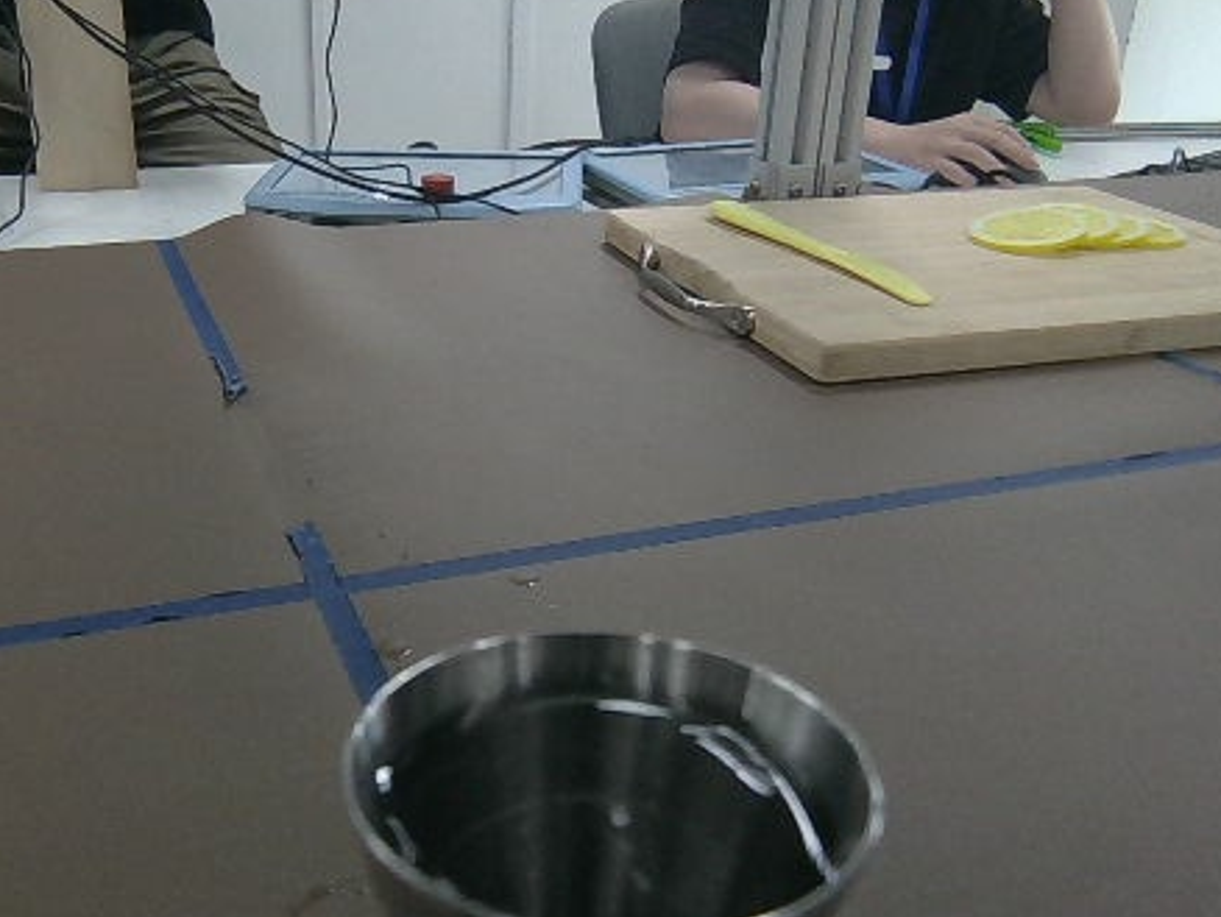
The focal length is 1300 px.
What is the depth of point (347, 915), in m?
0.261
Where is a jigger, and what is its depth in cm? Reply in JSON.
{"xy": [614, 826], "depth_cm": 19.3}
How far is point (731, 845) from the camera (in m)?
0.183
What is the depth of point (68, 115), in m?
1.234
